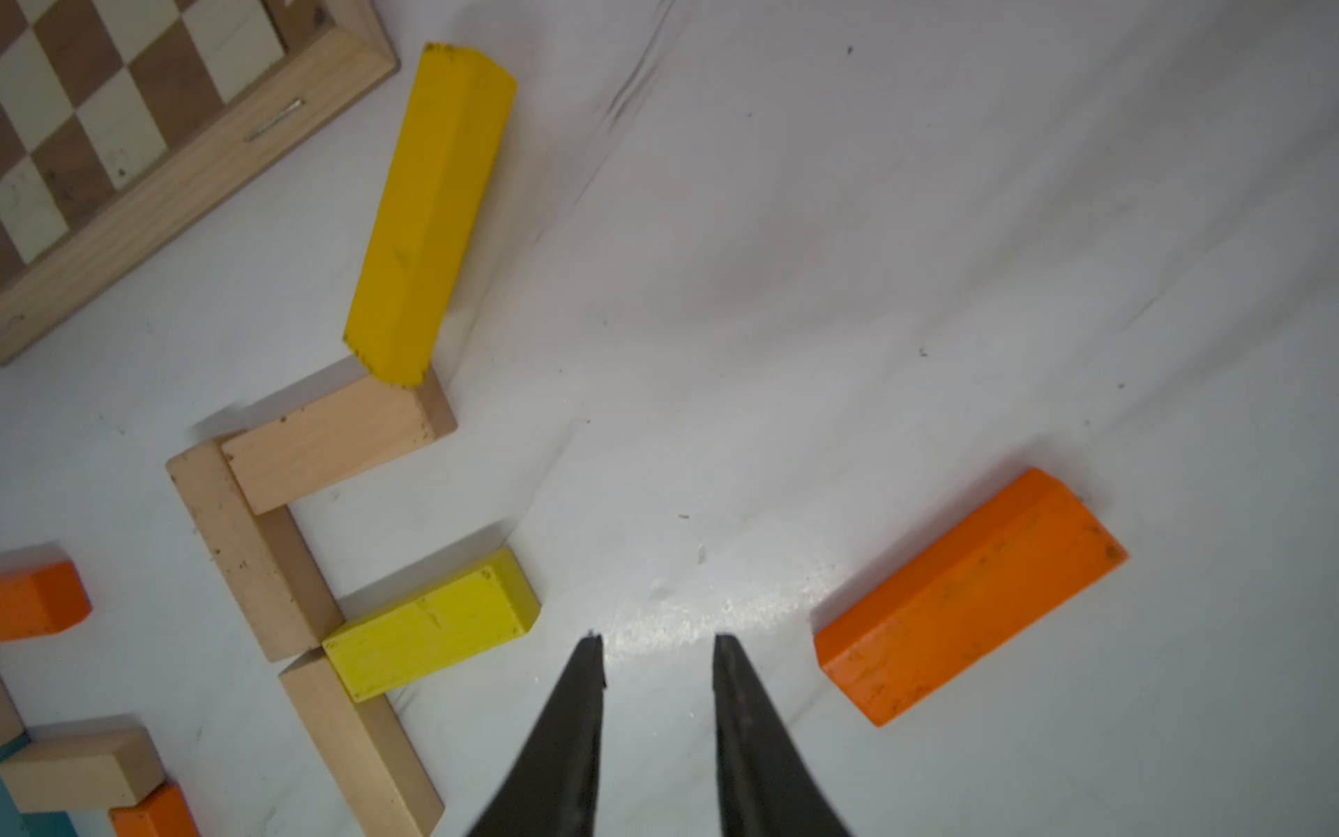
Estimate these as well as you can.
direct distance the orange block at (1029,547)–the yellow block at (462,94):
200 mm
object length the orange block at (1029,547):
88 mm
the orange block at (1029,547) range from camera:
135 mm
